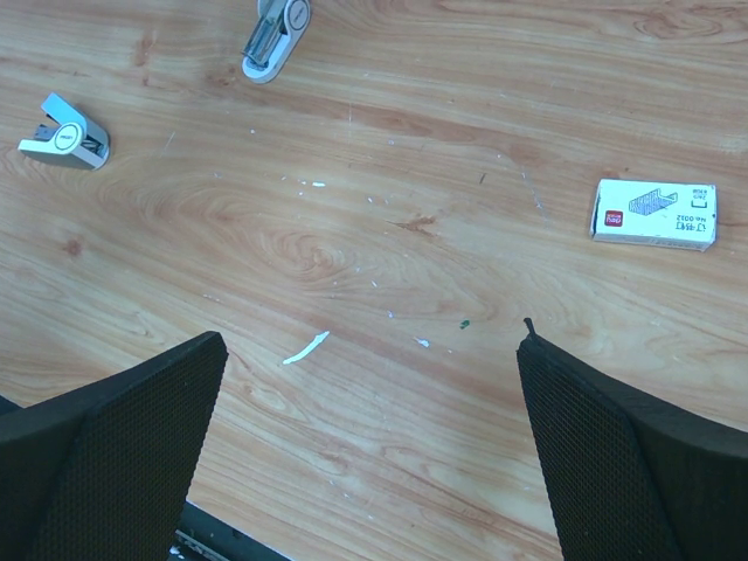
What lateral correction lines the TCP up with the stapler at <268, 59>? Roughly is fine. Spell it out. Left: three inches
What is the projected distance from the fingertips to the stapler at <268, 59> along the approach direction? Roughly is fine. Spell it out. Ten inches
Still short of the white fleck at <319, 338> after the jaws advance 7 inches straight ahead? No
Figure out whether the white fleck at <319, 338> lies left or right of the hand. Left
